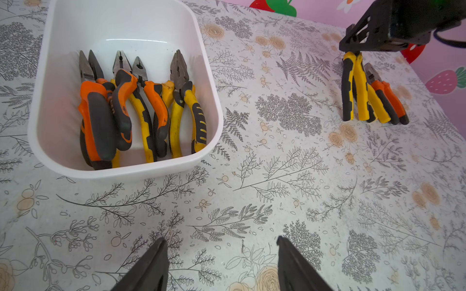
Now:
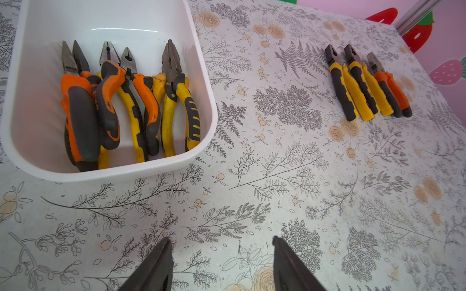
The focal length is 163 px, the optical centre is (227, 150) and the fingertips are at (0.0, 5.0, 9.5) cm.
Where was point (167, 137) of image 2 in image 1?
[174, 140]
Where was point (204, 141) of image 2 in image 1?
[211, 144]
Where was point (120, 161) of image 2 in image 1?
[131, 161]
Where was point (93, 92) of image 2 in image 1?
[109, 98]
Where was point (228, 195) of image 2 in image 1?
[232, 196]
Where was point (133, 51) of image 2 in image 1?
[143, 60]
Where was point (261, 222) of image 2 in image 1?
[264, 223]
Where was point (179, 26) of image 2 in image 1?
[187, 37]
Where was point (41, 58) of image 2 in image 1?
[61, 66]
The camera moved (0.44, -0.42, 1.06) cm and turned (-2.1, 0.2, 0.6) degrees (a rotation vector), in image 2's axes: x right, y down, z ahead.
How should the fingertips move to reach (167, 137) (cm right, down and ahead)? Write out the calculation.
Same point in image 1: (174, 140)
Lens distortion: small
Without the rotation = (174, 140) rotated by (2.1, -0.2, -0.6) degrees = (173, 135)
Parallax in x = 173 - 167 = 6 px, too small to triangulate
Depth by eye ≈ 19.2 cm
Right of the camera = (x - centre x) · depth / focal length = (167 - 227) · 19.2 / 163 = -7.1 cm
Down from the camera = (y - centre y) · depth / focal length = (137 - 150) · 19.2 / 163 = -1.5 cm
Offset = (right, down, depth) - fingertips = (-7.1, -1.5, 19.2) - (0.0, 5.0, 9.5) = (-7.1, -6.5, 9.7) cm
Between the fingers? no
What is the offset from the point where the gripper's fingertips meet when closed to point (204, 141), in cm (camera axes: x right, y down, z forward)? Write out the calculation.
Same point in image 1: (211, 144)
Lens distortion: small
Without the rotation = (211, 144) rotated by (2.1, -0.2, -0.6) degrees = (210, 138)
Parallax in x = 210 - 204 = 6 px, too small to triangulate
Depth by eye ≈ 15.0 cm
Right of the camera = (x - centre x) · depth / focal length = (204 - 227) · 15.0 / 163 = -2.1 cm
Down from the camera = (y - centre y) · depth / focal length = (141 - 150) · 15.0 / 163 = -0.8 cm
Offset = (right, down, depth) - fingertips = (-2.1, -0.8, 15.0) - (0.0, 5.0, 9.5) = (-2.1, -5.8, 5.5) cm
Between the fingers? no
